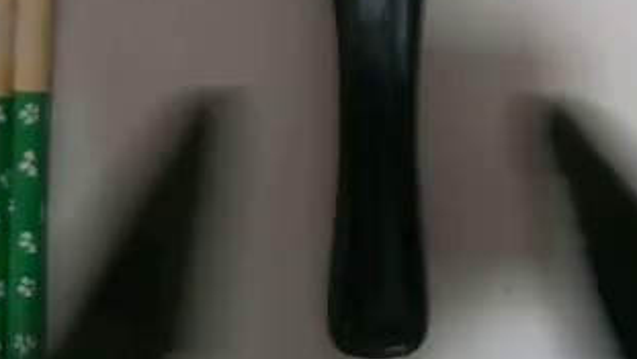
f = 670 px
How far is the point at (64, 138) from where the picture was taken?
a) 16 centimetres b) 8 centimetres c) 4 centimetres
Answer: a
How far is the black spoon at (373, 66) from where the picture was taken?
a) 21 centimetres b) 14 centimetres
Answer: b
How far is the point at (314, 302) from where the picture was taken?
a) 9 centimetres b) 57 centimetres c) 16 centimetres d) 30 centimetres
Answer: c
How far is the point at (353, 314) from where the picture was taken?
a) 15 centimetres b) 30 centimetres c) 4 centimetres d) 7 centimetres
Answer: a
How far is the point at (138, 111) from where the picture was taken?
a) 16 centimetres b) 32 centimetres c) 11 centimetres d) 23 centimetres
Answer: a
How far is the point at (46, 253) from where the picture was taken?
a) 9 centimetres b) 16 centimetres
Answer: b
From where this photo was taken, how far away is the point at (302, 191)?
a) 16 centimetres b) 24 centimetres
Answer: a
